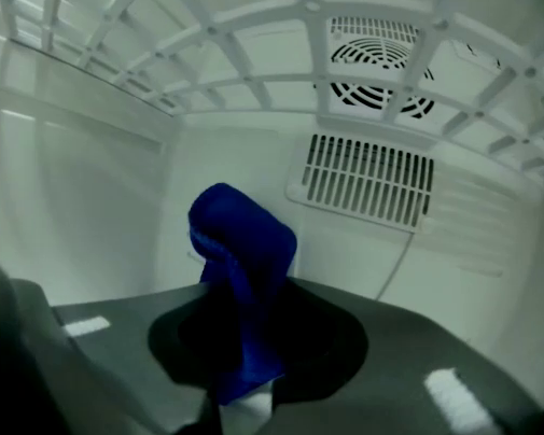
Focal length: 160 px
is the surface at (387, 167) more distant from the lens than the surface at (172, 185)
(Y/N) -> N.
does the surface at (227, 107) exceed 20 cm in distance from the camera
(Y/N) -> N.
How far apart are the surface at (207, 222) and the surface at (387, 167) in real space, point to point in cm? -> The surface at (207, 222) and the surface at (387, 167) are 12.1 cm apart.
Of the surface at (277, 165) and the surface at (207, 222), which sits deeper in the scene? -> In this photo, of the surface at (277, 165) and the surface at (207, 222), the more distant one is the surface at (277, 165).
Camera distance of the surface at (264, 99) in cm? -> The distance from the camera to the surface at (264, 99) is 8.0 cm.
What is the depth value of the surface at (378, 274) in cm? -> In camera coordinates, the surface at (378, 274) has a depth of 9.7 cm.
The surface at (172, 185) from the surface at (227, 107), distance in cm? -> Measured point to point, the surface at (172, 185) and the surface at (227, 107) are 9.7 cm apart.
What is the Euclidean distance between the surface at (378, 274) and the surface at (277, 165) in cm? -> Measured in 3D, the distance from the surface at (378, 274) to the surface at (277, 165) is 10.4 cm.
